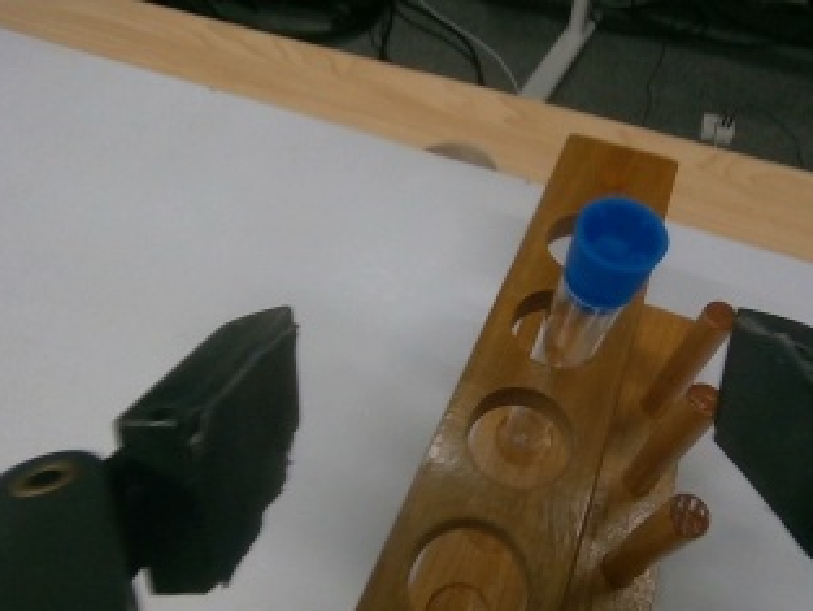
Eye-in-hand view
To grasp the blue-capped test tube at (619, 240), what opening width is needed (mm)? about 13 millimeters
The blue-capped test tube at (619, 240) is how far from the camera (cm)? about 10.1 centimeters
